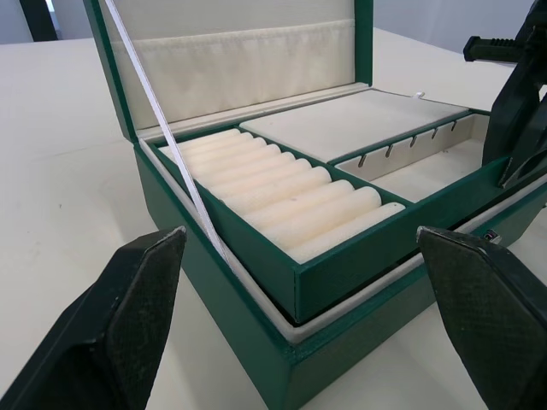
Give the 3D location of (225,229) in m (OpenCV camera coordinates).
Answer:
(-0.019, 0.010, 0.141)

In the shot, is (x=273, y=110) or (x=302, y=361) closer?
(x=302, y=361)

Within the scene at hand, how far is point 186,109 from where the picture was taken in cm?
25.6

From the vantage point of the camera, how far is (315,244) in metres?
0.129

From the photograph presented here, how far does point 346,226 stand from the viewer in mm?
141

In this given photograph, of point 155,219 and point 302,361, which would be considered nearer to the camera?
point 302,361

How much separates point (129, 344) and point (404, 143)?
199 mm

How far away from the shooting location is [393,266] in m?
0.134

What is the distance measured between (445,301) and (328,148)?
0.137 meters

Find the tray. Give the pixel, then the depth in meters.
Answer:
[342, 255], 0.109 meters

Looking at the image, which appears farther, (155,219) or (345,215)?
(155,219)

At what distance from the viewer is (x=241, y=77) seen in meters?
0.273

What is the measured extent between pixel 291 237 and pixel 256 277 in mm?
21

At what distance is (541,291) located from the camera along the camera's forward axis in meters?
0.062

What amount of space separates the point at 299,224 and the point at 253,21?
0.196 metres

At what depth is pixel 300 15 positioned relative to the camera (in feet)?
0.921

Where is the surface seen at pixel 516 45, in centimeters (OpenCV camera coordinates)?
(13.4, -8.8, 18.1)

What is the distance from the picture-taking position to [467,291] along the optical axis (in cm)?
7.6
